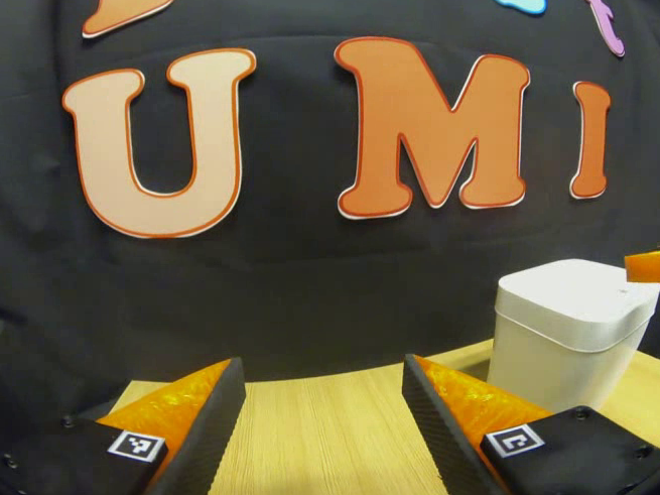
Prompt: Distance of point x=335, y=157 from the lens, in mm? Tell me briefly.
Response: About 177 millimetres from the camera.

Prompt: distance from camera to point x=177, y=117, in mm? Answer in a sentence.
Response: Point x=177, y=117 sits about 157 millimetres away.

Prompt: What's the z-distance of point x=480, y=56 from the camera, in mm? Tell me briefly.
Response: Maybe 169 millimetres.

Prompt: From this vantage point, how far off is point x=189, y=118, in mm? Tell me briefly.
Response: Estimated at 156 millimetres.

